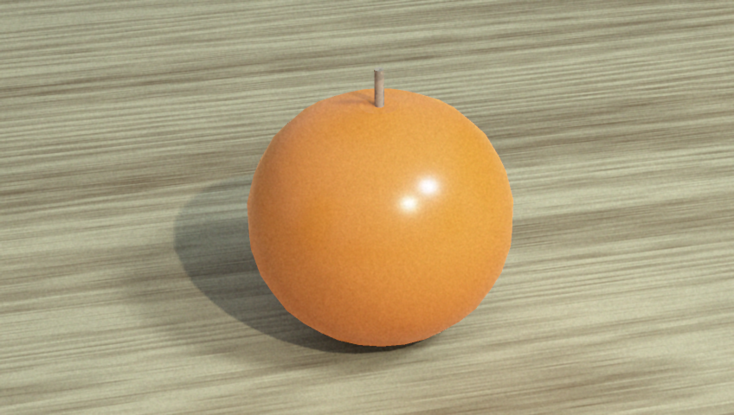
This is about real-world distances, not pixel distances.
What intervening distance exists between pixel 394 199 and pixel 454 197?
0.02 meters

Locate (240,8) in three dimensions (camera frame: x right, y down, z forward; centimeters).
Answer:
(-5.2, -8.2, 61.7)

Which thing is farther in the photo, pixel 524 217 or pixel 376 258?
pixel 524 217

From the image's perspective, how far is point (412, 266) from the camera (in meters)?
0.37

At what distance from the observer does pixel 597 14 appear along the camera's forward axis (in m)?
0.61

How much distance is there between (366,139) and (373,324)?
0.153 ft

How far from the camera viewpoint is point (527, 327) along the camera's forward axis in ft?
1.34

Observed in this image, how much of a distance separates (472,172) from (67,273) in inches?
5.23

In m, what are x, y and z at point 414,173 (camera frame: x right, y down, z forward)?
(0.012, -0.008, 0.366)

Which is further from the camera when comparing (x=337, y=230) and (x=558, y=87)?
(x=558, y=87)

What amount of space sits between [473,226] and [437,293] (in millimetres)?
19

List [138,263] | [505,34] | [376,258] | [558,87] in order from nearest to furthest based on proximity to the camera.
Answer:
[376,258] < [138,263] < [558,87] < [505,34]

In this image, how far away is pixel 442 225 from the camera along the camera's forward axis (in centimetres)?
36.7

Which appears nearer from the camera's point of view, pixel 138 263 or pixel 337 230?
pixel 337 230

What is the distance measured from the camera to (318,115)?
1.258 feet

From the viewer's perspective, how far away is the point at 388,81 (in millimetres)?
552

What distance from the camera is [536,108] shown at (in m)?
0.53

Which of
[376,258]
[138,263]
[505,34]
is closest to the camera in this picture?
[376,258]

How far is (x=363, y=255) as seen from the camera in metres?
0.36

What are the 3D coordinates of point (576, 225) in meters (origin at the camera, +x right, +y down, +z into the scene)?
(0.064, 0.005, 0.458)

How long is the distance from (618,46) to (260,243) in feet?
0.80

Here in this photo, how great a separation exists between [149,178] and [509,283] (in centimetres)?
13.0

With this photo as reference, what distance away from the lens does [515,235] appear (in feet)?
1.49
